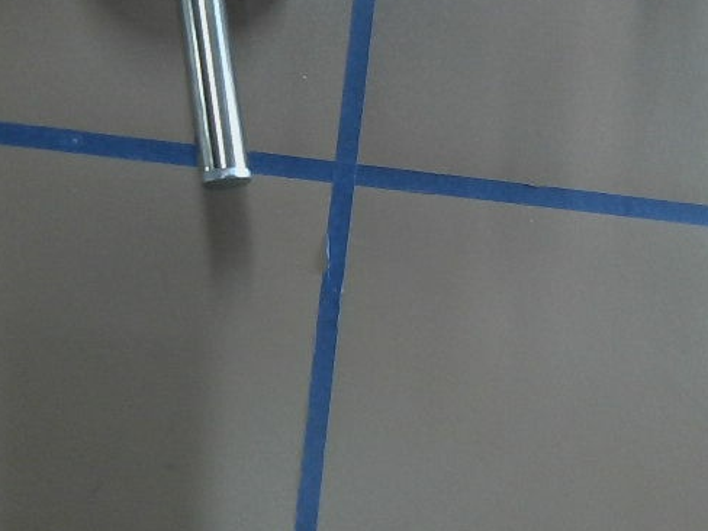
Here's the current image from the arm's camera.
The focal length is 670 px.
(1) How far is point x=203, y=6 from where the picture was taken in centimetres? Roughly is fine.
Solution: 25 cm or so.
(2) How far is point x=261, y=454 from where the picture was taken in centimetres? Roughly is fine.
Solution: 30 cm or so.
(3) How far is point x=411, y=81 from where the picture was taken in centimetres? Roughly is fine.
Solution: 30 cm or so.
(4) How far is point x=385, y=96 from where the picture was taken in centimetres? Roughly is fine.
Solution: 30 cm or so.
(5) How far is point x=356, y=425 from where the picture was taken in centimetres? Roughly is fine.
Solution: 31 cm or so.
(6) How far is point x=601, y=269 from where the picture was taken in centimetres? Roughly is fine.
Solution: 31 cm or so.
